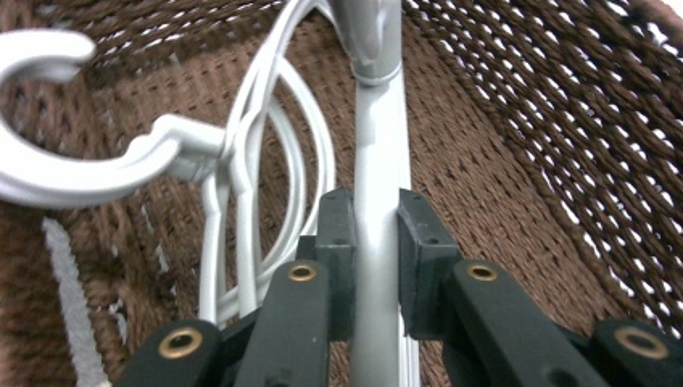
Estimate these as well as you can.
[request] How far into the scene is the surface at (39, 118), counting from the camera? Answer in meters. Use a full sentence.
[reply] The surface at (39, 118) is at a depth of 0.150 m.
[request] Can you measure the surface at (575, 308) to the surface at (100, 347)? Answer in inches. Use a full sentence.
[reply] The straight-line distance between the surface at (575, 308) and the surface at (100, 347) is 9.7 in.
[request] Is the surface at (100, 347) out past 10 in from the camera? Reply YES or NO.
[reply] NO
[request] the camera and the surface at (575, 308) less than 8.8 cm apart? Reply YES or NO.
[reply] NO
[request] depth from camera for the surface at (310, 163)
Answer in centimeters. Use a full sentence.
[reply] The camera is separated from the surface at (310, 163) by 24.2 cm.
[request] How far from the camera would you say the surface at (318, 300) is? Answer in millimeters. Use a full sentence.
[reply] In camera coordinates, the surface at (318, 300) has a depth of 63 mm.
